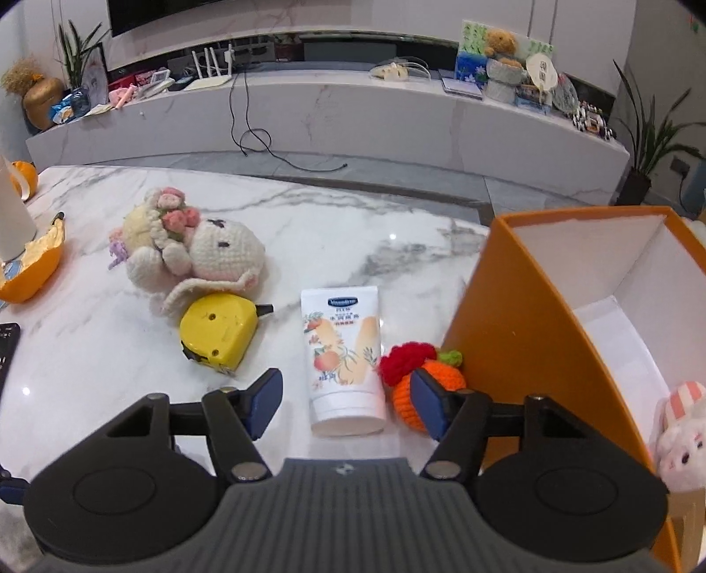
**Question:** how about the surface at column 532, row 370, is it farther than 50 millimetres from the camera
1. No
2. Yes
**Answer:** 2.

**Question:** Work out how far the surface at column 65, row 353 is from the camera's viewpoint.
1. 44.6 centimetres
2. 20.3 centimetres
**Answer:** 2.

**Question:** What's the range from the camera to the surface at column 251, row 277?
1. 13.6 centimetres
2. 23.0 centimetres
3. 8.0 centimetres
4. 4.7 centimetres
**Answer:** 2.

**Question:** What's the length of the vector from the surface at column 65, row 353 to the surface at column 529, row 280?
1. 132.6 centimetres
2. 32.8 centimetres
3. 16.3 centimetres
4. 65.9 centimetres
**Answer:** 2.

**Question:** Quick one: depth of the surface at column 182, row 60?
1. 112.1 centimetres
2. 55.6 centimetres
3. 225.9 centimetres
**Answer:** 1.

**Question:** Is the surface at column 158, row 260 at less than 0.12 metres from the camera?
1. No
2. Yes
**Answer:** 1.

